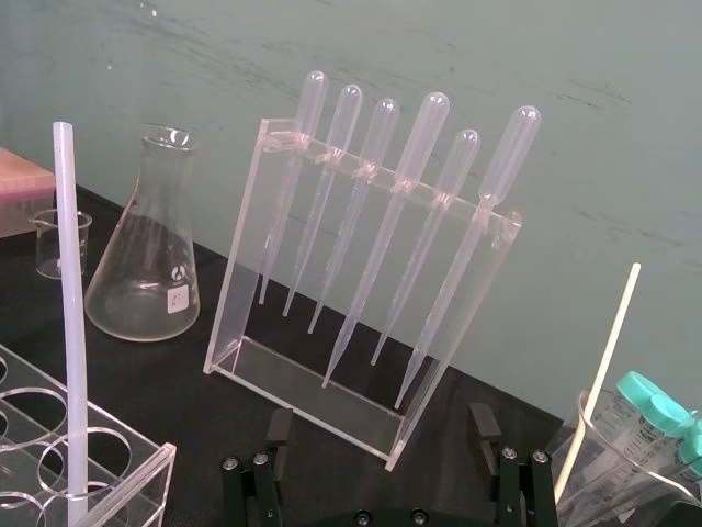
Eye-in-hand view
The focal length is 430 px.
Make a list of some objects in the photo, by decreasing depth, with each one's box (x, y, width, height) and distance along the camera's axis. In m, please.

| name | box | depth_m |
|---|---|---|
| small glass beaker | [30, 209, 62, 70] | 0.354 |
| glass Erlenmeyer flask | [84, 124, 116, 217] | 0.311 |
| clear acrylic pipette rack | [204, 91, 317, 379] | 0.278 |
| small glass beaker | [546, 390, 156, 137] | 0.250 |
| clear plastic pipette | [259, 71, 69, 233] | 0.244 |
| clear plastic pipette | [283, 85, 80, 231] | 0.239 |
| clear plastic pipette | [308, 99, 91, 234] | 0.232 |
| clear plastic pipette | [371, 130, 108, 236] | 0.225 |
| clear plastic pipette | [322, 92, 128, 294] | 0.219 |
| clear plastic pipette | [395, 106, 146, 302] | 0.219 |
| white plastic rod | [53, 122, 35, 405] | 0.170 |

